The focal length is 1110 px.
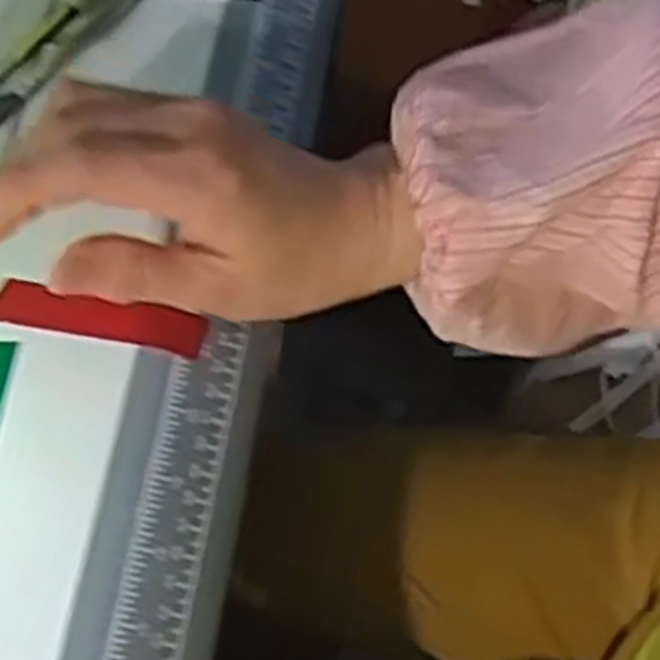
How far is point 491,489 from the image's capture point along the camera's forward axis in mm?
539

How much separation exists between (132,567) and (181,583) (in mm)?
18

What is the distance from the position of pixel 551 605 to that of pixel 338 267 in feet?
0.81

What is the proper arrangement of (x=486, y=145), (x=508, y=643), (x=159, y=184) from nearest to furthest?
(x=159, y=184), (x=486, y=145), (x=508, y=643)

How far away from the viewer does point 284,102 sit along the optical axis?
0.46 metres

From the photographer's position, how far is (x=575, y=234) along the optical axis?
380 millimetres

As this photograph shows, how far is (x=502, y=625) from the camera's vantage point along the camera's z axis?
0.54 metres

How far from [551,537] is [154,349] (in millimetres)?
244

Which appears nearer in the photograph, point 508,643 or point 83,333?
point 83,333

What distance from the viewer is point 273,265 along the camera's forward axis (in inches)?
14.30

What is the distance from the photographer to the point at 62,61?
0.44 metres

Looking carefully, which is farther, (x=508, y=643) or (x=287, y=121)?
(x=508, y=643)

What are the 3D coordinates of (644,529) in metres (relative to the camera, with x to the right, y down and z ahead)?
(0.150, 0.095, 0.530)

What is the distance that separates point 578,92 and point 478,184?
0.193 ft

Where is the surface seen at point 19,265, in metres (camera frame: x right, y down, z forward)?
(-0.112, -0.023, 0.398)

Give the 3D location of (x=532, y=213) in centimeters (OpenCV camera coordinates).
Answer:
(6.4, -3.7, 35.9)

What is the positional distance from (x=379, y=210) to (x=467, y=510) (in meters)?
0.21

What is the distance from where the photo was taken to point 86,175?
0.33 metres

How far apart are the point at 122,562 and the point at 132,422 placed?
49 mm

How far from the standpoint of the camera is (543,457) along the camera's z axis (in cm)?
55.1

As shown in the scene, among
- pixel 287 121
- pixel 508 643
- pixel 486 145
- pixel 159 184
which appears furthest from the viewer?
pixel 508 643

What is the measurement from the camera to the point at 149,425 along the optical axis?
0.38 meters
